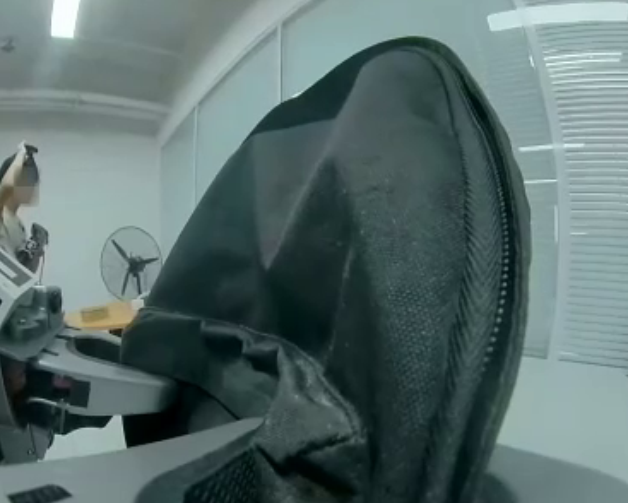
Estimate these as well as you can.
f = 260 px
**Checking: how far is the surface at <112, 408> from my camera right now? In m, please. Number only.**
0.12

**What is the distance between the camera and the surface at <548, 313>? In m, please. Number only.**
0.51

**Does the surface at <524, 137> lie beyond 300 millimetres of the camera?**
yes

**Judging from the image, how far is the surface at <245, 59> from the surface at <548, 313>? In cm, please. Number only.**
200

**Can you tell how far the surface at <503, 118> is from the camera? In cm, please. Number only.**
59

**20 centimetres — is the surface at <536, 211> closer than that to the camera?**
no

